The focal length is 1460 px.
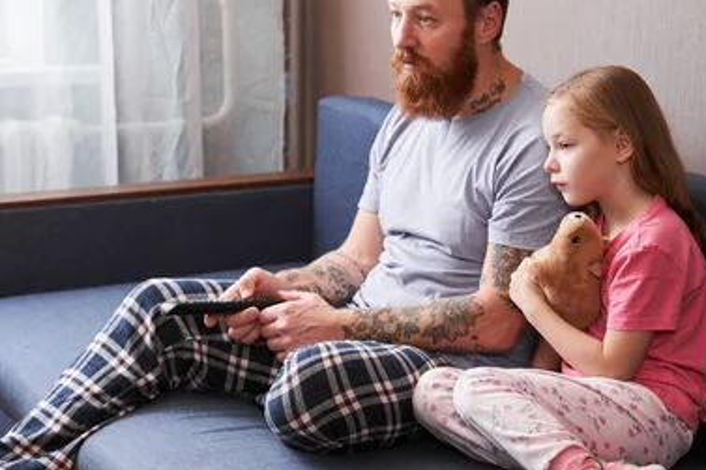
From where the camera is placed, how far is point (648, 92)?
7.20 feet

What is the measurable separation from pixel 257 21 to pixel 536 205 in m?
1.52

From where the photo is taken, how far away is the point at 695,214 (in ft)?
7.15

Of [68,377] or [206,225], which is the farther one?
[206,225]

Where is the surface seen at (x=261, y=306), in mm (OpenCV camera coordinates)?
(-152, 118, 2418)

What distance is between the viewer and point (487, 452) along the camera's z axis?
6.84ft

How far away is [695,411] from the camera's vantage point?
213 cm

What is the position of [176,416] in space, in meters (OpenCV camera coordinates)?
(-0.28, 0.29, 2.32)

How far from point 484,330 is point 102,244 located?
3.59 ft

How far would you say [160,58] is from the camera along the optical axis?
3.52 meters

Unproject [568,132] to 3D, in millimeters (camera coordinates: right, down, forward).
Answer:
(321, -154, 2193)

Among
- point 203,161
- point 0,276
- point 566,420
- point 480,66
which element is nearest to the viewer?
point 566,420

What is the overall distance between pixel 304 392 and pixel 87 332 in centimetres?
78

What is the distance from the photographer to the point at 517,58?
2.97 meters

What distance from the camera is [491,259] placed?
233 centimetres

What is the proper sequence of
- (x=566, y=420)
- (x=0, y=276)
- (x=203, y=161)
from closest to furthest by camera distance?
(x=566, y=420) < (x=0, y=276) < (x=203, y=161)

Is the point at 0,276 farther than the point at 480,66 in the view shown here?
Yes

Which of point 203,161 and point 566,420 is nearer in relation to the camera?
point 566,420

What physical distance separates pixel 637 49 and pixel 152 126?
53.7 inches

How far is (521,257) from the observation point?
2.30m

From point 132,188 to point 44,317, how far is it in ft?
1.37

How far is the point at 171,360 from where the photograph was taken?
2.39 m

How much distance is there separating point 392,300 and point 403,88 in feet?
1.18
